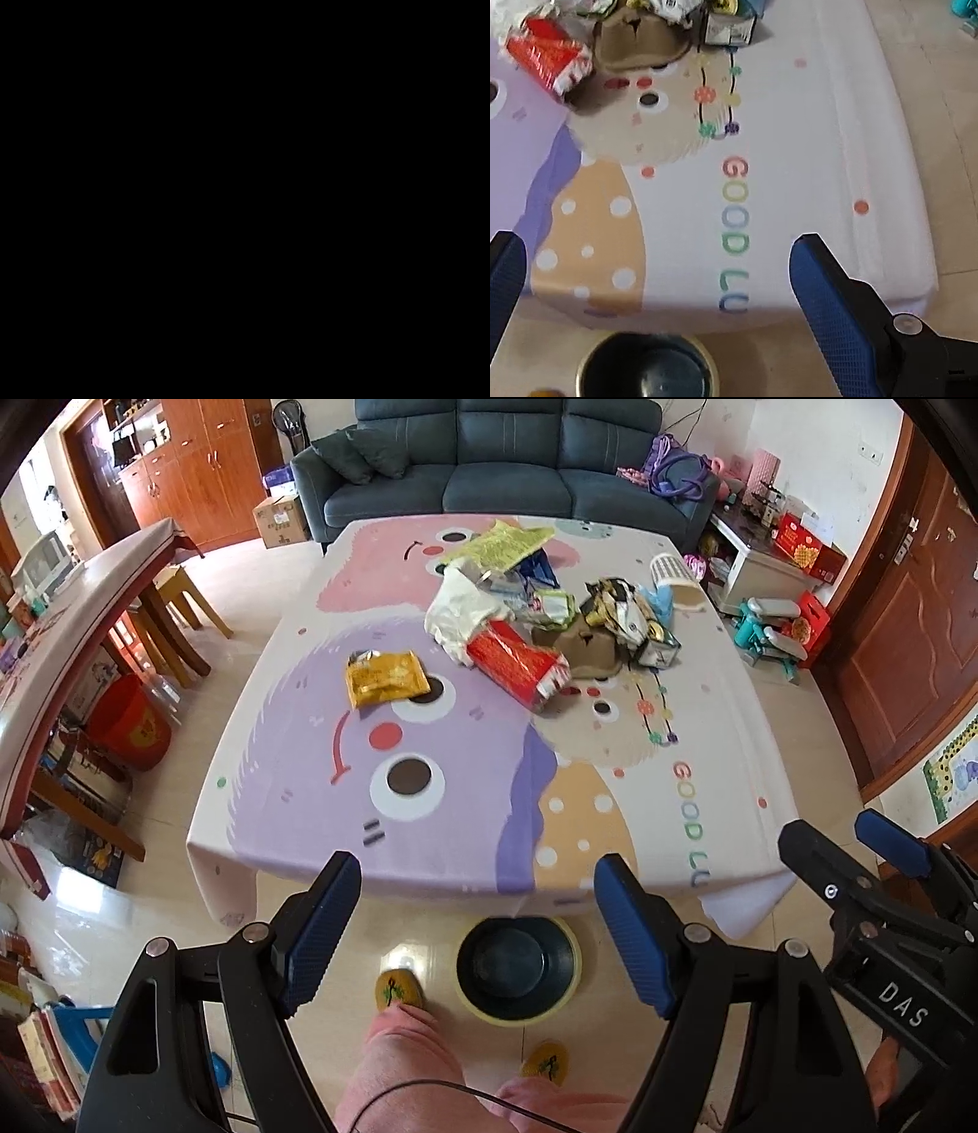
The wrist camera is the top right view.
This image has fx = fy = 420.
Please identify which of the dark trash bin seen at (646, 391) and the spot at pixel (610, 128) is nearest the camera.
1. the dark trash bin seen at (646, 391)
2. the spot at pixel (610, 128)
2
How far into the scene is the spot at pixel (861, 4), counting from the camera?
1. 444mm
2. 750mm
1
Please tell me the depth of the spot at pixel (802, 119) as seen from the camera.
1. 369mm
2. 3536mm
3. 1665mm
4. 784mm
1
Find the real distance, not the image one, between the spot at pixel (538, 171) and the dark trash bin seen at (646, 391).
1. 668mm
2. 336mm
1
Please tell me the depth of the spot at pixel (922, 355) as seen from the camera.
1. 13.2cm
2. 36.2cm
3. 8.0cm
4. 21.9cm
3
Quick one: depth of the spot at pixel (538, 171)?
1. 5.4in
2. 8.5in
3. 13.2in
3
